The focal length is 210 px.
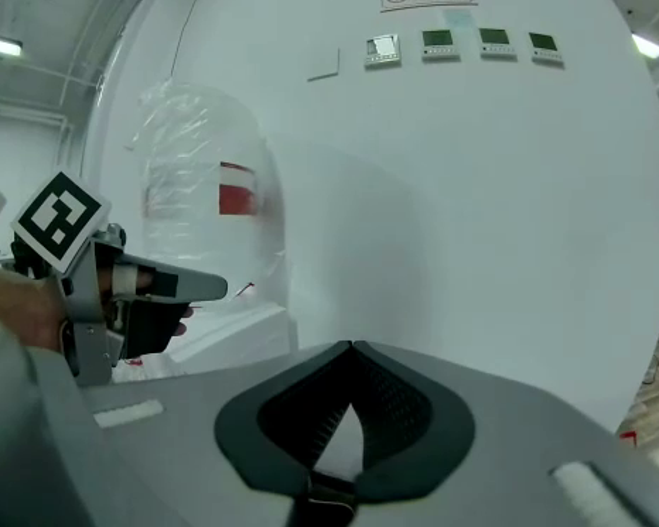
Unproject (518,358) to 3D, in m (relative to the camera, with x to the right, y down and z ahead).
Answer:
(0.388, 0.215, 0.334)

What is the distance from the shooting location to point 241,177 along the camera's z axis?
0.388 meters

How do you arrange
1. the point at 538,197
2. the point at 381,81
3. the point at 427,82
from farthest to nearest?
the point at 381,81
the point at 427,82
the point at 538,197

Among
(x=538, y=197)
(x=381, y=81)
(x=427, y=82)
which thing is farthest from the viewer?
(x=381, y=81)

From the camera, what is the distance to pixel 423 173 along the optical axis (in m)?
0.361

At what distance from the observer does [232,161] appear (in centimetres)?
36.5

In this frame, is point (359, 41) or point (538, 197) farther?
point (359, 41)

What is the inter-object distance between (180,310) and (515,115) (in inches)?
23.30

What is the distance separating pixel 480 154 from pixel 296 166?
1.315 ft

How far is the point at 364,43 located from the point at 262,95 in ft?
1.003

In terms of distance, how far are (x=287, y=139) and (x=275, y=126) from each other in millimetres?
61

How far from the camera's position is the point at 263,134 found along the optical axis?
0.501 metres

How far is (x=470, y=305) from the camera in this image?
1.201ft

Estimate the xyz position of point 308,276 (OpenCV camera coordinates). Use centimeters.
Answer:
(-4.9, 3.0, 51.1)

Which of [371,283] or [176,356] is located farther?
[371,283]

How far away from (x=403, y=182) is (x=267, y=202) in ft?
1.028

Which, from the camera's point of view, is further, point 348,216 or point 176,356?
point 348,216

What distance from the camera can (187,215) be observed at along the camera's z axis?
1.138 ft

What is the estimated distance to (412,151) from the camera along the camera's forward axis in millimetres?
362

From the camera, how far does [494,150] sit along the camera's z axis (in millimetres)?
292

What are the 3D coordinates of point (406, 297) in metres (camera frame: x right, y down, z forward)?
(0.157, 0.072, 0.420)

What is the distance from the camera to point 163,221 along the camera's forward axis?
348 millimetres

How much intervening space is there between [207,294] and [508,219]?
0.467 metres
